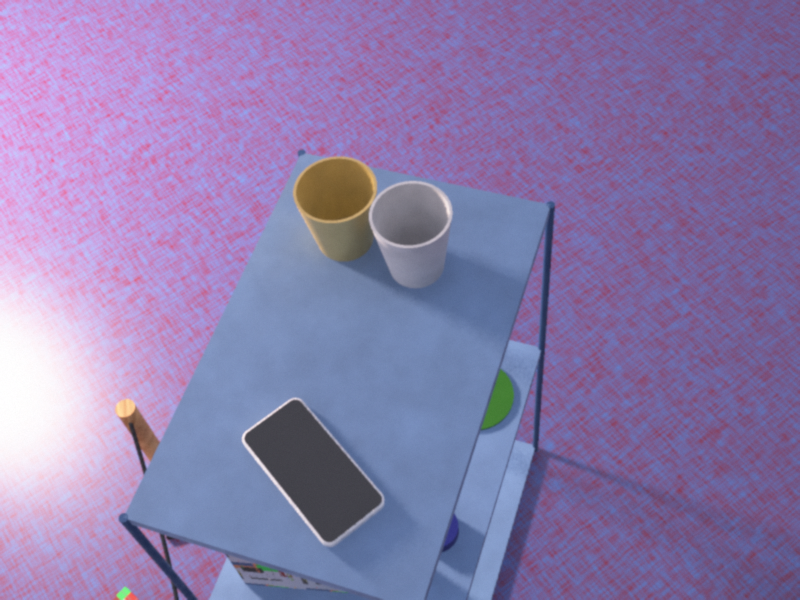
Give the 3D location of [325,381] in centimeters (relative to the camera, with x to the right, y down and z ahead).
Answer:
(-7.5, 8.2, 104.6)

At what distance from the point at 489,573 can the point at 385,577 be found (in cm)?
66.9

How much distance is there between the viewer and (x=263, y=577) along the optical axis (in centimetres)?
123.2

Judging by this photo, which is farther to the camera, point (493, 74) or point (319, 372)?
point (493, 74)

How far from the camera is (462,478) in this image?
0.978m

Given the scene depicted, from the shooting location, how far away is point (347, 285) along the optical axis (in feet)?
3.629

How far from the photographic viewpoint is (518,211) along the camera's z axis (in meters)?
1.140

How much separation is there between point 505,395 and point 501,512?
1.056 feet

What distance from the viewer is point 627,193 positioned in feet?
6.377

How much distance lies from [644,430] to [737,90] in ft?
2.542

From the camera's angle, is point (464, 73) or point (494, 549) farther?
point (464, 73)

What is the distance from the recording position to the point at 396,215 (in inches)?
42.70

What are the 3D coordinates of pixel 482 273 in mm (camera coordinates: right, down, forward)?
(87, -28, 1100)

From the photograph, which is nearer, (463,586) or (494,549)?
(463,586)

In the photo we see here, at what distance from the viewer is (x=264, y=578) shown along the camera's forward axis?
4.051ft

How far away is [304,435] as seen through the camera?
3.303 ft

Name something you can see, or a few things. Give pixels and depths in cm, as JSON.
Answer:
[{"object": "cup", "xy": [337, 200], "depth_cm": 113.1}]

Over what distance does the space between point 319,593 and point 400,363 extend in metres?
0.365
